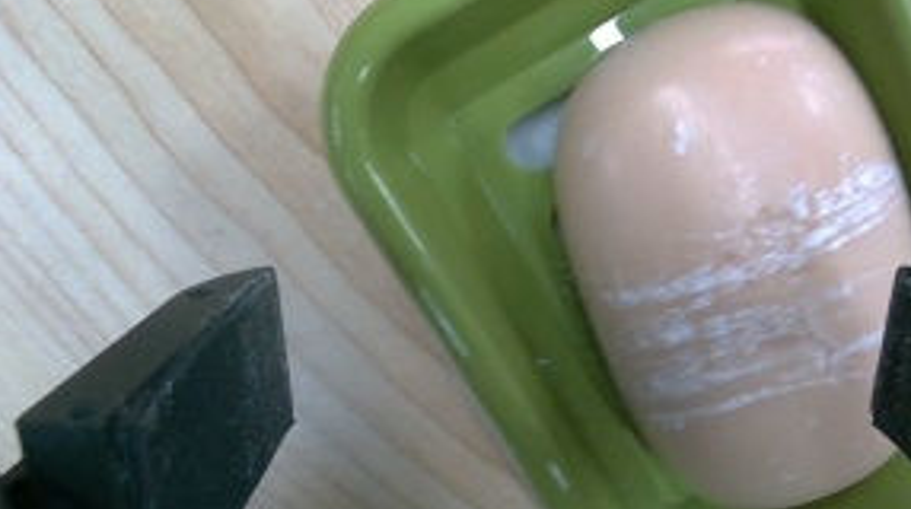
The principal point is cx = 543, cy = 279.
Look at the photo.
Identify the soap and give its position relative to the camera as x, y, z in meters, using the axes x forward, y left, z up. [0.109, -0.031, 0.009]
